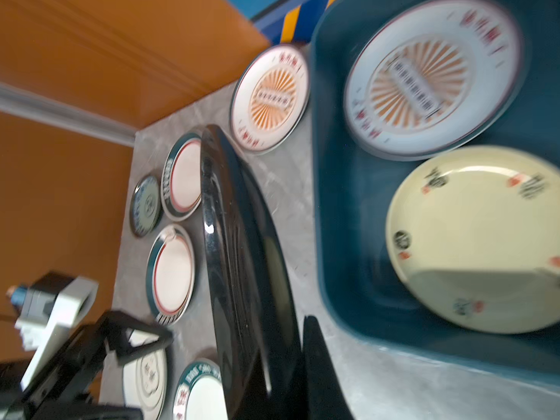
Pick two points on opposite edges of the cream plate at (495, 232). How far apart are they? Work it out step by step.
Real size ≈ 14.8 cm
Edge pixels: (480, 330), (510, 149)
Size in pixels = √((510 - 480)² + (330 - 149)²) = 183 px
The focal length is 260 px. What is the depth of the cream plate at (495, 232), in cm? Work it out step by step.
Depth = focal length · real size / size in pixels = 260 · 14.8 / 183 = 21.0 cm
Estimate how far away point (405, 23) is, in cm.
30.3
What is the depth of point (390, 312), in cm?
27.1
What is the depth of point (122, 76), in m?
0.554
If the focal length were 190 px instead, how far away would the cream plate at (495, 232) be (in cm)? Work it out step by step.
Depth = focal length · real size / size in pixels = 190 · 14.8 / 183 = 15.4 cm
